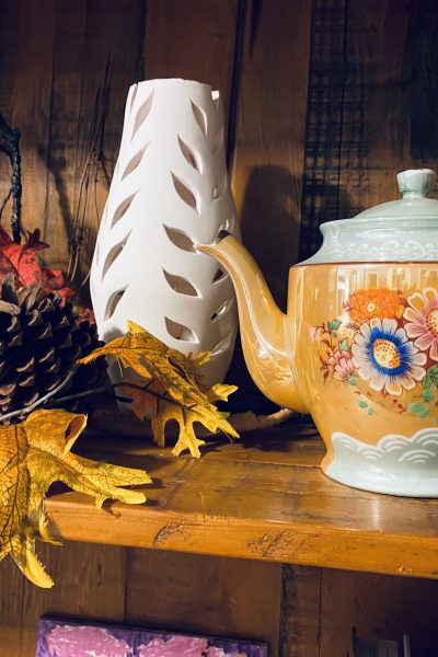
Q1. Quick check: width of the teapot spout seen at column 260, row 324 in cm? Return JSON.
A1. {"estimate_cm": 2.8}

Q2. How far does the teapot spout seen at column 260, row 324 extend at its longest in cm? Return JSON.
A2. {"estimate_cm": 11.7}

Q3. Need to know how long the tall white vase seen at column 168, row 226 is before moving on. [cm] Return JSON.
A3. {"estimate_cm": 19.7}

